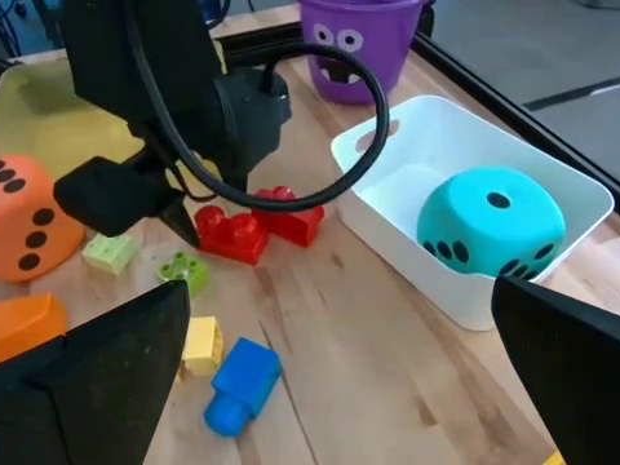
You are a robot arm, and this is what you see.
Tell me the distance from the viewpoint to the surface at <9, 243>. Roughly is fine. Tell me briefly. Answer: The surface at <9, 243> appears at a camera distance of 13 inches.
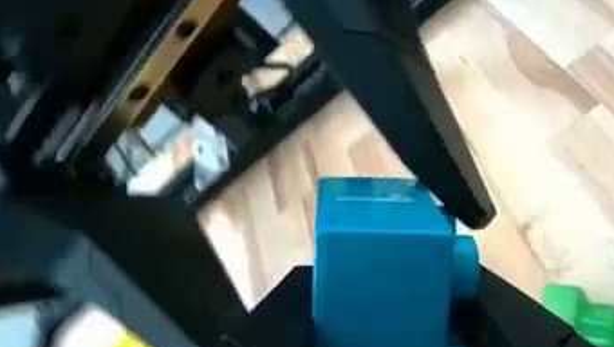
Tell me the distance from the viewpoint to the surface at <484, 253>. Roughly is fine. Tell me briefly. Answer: The surface at <484, 253> appears at a camera distance of 15 inches.
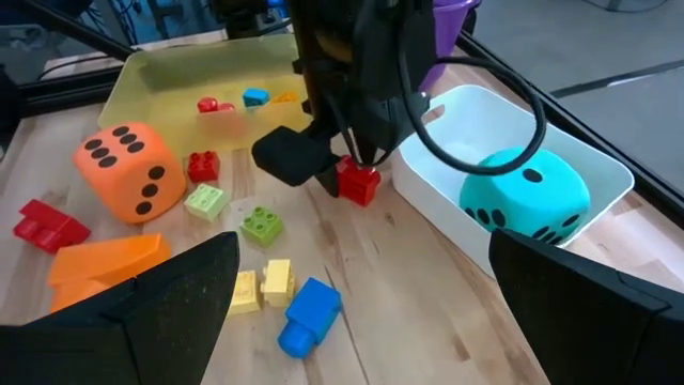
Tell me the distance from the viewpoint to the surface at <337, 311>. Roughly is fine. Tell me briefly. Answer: The surface at <337, 311> appears at a camera distance of 12 inches.
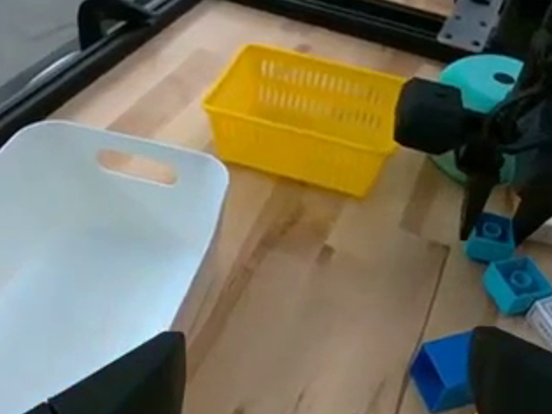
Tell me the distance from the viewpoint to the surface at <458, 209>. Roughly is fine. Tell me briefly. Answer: The surface at <458, 209> appears at a camera distance of 18 inches.
